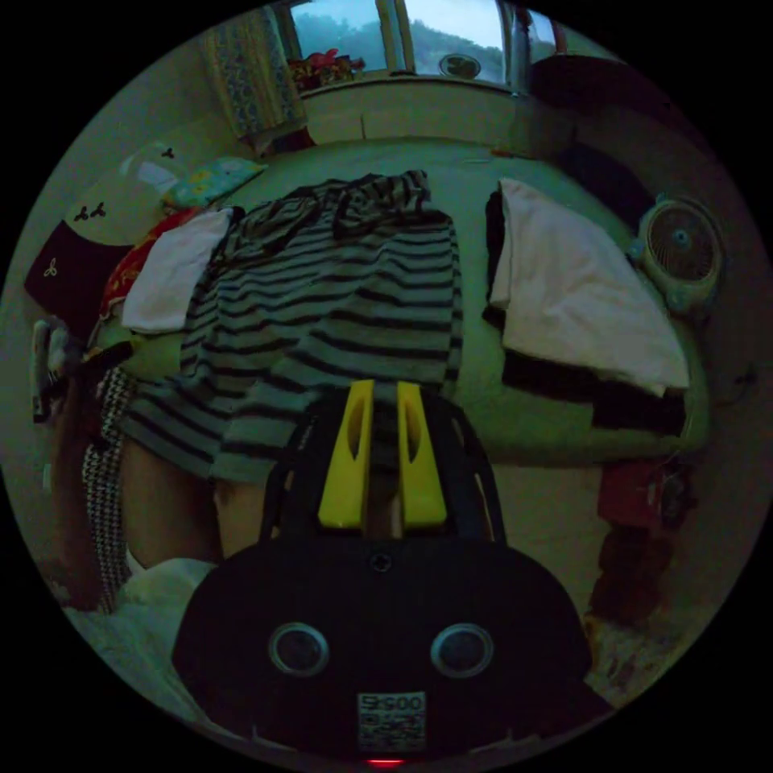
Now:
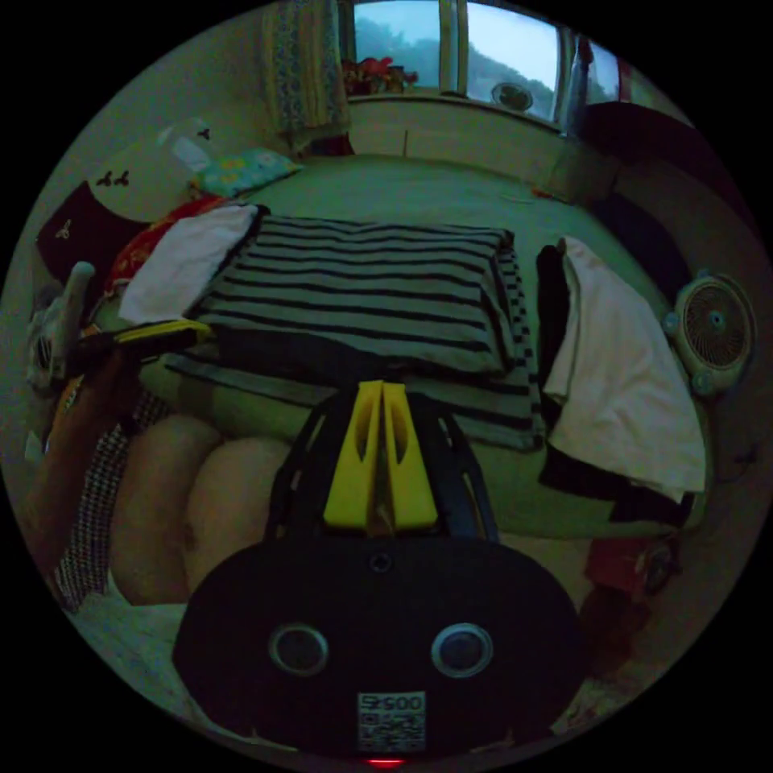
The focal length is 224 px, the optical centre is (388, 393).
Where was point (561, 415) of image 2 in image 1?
[506, 316]
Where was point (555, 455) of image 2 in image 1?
[511, 356]
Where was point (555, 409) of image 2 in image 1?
[502, 314]
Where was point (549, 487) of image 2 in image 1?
[515, 388]
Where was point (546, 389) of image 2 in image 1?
[491, 299]
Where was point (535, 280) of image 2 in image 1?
[484, 222]
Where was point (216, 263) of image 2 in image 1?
[204, 263]
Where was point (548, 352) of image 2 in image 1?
[492, 272]
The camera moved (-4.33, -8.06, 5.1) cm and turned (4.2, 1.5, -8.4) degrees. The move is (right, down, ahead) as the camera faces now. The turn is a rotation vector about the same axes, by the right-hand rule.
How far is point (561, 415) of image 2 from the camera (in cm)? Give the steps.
Same point in image 1: (506, 316)
Lens distortion: too large to triangulate
Depth ≈ 21.1 cm
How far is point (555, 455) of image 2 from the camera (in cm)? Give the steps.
Same point in image 1: (511, 356)
Lens distortion: too large to triangulate
Depth ≈ 22.2 cm
